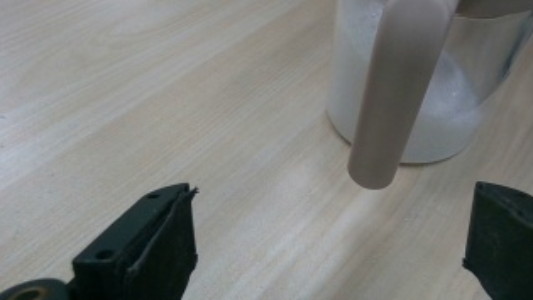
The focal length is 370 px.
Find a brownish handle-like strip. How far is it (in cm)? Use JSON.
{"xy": [418, 11], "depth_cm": 9.5}
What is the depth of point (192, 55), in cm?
22.7
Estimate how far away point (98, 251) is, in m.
0.064
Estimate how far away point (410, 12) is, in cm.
9.6
